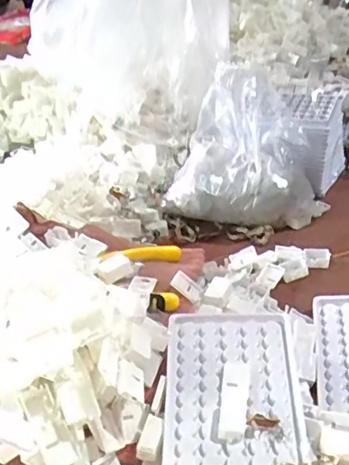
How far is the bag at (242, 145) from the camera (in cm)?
62.1
